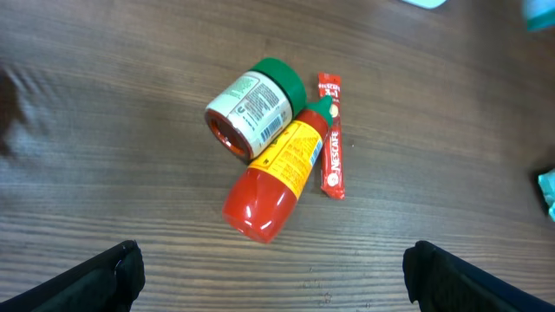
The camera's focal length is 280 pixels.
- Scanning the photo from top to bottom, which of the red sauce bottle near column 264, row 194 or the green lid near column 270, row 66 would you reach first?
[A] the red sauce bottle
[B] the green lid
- [B]
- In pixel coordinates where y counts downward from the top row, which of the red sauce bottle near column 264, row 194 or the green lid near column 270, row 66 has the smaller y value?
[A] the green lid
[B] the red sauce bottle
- [A]
